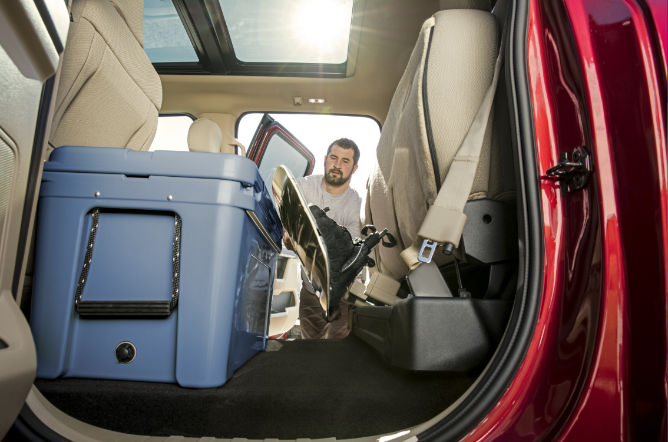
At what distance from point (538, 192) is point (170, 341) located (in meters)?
0.78

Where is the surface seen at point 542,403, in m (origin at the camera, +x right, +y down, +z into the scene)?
(0.34, 0.30, 0.52)

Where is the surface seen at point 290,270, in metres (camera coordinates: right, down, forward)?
(-0.35, 0.40, 2.57)

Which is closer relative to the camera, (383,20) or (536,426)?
(536,426)

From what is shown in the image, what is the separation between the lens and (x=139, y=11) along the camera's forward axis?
108 centimetres

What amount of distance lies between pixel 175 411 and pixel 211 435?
0.08 m

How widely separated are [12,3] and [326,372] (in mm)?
875

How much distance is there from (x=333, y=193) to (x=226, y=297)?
188 cm

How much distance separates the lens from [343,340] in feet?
4.26

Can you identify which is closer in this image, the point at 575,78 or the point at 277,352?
the point at 575,78

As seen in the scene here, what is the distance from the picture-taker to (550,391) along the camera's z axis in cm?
52

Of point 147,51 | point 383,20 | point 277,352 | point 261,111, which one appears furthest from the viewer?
point 261,111

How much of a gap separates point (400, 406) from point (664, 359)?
415 millimetres

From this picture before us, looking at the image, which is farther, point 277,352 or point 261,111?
point 261,111

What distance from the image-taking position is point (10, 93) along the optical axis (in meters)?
0.48

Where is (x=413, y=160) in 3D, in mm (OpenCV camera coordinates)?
(201, -152, 807)

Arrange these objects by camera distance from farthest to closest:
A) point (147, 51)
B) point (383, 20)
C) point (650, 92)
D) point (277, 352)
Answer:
point (147, 51)
point (383, 20)
point (277, 352)
point (650, 92)

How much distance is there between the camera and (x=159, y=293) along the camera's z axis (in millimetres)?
677

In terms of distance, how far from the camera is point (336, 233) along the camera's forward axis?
106cm

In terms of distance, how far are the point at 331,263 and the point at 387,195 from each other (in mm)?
283

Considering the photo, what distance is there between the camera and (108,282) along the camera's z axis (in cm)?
68

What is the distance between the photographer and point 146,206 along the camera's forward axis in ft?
2.26

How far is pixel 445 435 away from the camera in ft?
1.73
